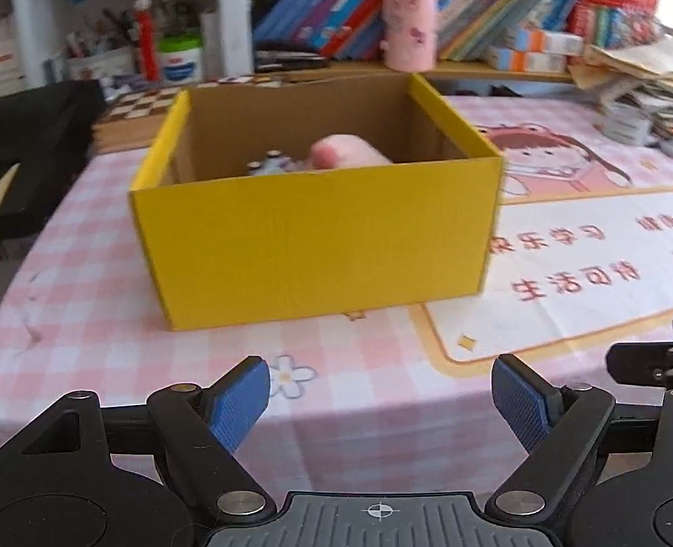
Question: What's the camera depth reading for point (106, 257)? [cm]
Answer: 40.7

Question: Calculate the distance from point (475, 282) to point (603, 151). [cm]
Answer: 40.6

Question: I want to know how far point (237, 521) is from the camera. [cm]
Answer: 5.9

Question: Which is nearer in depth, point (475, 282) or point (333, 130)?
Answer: point (475, 282)

